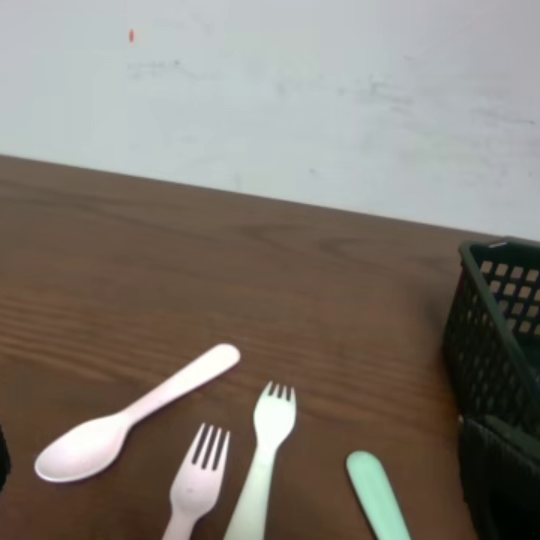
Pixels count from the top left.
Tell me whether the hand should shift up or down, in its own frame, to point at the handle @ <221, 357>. down
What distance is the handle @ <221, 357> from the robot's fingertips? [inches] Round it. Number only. 10
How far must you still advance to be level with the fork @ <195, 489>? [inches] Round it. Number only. 5
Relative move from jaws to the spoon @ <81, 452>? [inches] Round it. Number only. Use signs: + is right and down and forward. (-3, 6, 5)
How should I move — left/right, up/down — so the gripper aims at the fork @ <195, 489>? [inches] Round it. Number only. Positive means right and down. (-1, 6)
